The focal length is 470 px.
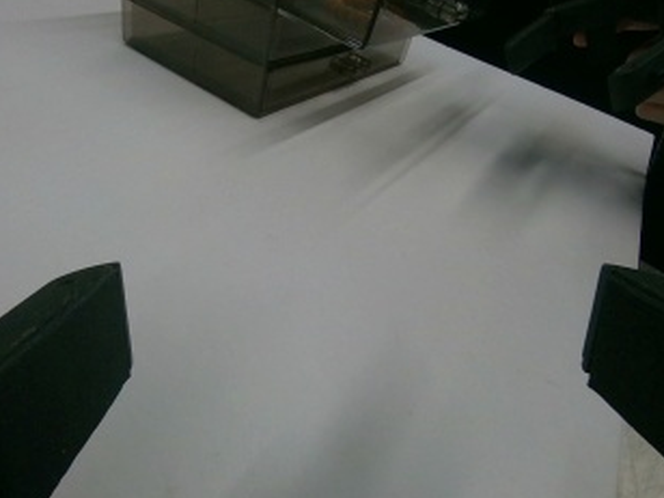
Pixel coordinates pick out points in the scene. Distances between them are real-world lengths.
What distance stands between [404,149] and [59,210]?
227mm

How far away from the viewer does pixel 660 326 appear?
0.07m

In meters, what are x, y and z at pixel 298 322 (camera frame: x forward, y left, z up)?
(0.192, 0.014, -0.030)

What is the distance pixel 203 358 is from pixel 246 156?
0.14 metres

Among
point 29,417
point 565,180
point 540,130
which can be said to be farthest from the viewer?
point 540,130

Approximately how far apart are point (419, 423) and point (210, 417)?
7.5 centimetres

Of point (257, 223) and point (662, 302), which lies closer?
point (662, 302)

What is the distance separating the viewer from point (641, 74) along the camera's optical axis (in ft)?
0.87

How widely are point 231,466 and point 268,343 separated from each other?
1.93 inches

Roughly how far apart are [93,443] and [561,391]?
18.3 centimetres

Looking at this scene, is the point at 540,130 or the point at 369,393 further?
the point at 540,130

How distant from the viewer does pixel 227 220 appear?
0.741 feet

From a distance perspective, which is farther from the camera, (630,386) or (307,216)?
(307,216)

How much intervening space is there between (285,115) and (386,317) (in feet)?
0.60

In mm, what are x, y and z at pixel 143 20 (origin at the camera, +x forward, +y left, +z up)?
(323, 134, 162)

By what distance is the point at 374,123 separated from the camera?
14.01 inches

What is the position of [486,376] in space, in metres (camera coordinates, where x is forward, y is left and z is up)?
(0.198, -0.065, -0.053)

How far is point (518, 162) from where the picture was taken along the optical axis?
1.235 feet

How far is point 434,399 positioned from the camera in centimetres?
18.2

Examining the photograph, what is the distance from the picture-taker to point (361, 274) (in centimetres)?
22.4

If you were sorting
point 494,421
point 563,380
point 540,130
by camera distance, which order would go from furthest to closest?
1. point 540,130
2. point 563,380
3. point 494,421

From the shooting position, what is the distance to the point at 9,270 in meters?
0.17

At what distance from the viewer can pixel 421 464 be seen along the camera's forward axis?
0.16 meters
